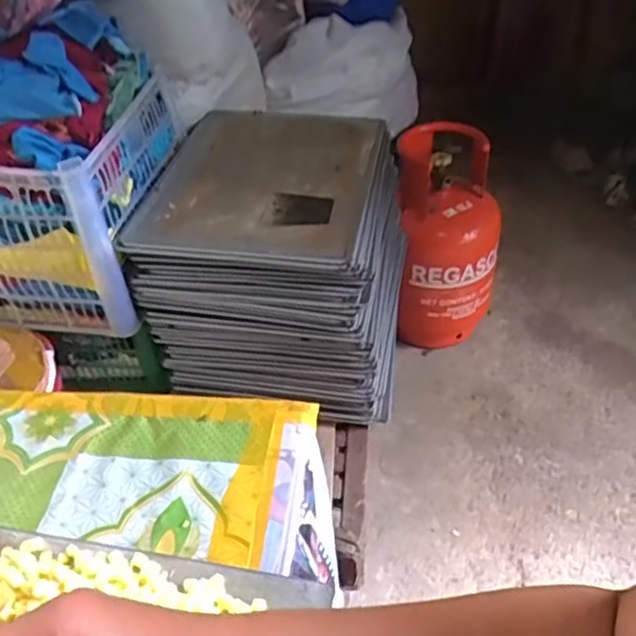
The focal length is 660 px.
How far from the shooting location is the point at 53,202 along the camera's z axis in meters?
0.83

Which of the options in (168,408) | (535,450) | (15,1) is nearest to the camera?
(168,408)

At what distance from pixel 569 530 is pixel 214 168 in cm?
101.6

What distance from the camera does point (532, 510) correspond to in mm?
1410

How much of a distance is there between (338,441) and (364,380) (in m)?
0.11

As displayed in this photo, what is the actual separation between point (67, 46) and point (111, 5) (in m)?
0.13

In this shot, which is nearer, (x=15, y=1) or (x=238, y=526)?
(x=238, y=526)

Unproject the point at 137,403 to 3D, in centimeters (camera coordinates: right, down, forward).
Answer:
(-18.2, 8.6, 66.5)

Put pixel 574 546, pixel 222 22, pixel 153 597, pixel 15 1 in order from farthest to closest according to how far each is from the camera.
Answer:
pixel 574 546 > pixel 222 22 > pixel 15 1 > pixel 153 597

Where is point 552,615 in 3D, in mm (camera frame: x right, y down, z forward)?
(120, 153, 338)

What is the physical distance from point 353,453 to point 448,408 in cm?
68.7

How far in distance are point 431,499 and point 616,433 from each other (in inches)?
19.35

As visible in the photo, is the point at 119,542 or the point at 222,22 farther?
the point at 222,22

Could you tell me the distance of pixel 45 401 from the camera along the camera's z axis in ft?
2.21

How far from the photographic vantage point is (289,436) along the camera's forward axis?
0.63 meters

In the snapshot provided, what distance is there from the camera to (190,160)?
3.500 ft

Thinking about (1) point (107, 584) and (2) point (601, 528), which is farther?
(2) point (601, 528)

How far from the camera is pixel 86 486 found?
60.0cm

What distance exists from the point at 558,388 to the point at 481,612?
1471 millimetres

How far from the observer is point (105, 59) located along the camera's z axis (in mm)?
991

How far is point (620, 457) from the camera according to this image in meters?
1.52

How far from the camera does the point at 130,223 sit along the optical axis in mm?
938

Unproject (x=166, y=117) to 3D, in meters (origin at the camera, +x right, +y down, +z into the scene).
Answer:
(-0.247, -0.327, 1.074)
